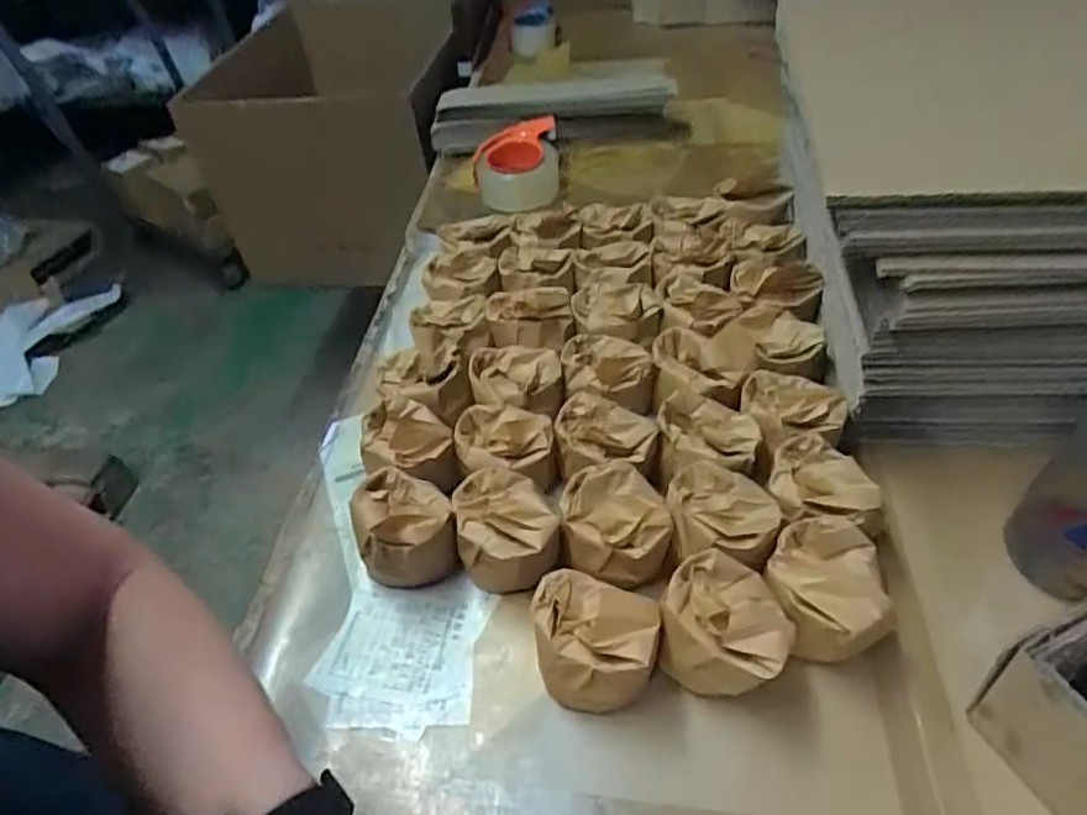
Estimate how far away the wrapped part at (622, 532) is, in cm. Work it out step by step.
Edges: (617, 459), (617, 585)
Actual span ≈ 9.7 cm
Apparent span = 585 - 459 = 126 px
Focal length ≈ 710 px
Depth = focal length × actual span / apparent span = 710 × 9.7 / 126 = 54.7 cm
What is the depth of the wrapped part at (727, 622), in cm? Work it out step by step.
Edges: (716, 548), (716, 697)
Actual span ≈ 9.9 cm
Apparent span = 697 - 548 = 149 px
Depth = focal length × actual span / apparent span = 710 × 9.9 / 149 = 47.2 cm
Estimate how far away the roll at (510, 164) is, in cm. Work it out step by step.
Edges: (518, 122), (518, 213)
Actual span ≈ 13.1 cm
Apparent span = 213 - 122 = 91 px
Depth = focal length × actual span / apparent span = 710 × 13.1 / 91 = 102.2 cm
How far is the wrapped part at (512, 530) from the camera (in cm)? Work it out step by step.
Edges: (502, 466), (502, 594)
Actual span ≈ 9.7 cm
Apparent span = 594 - 466 = 128 px
Depth = focal length × actual span / apparent span = 710 × 9.7 / 128 = 53.8 cm
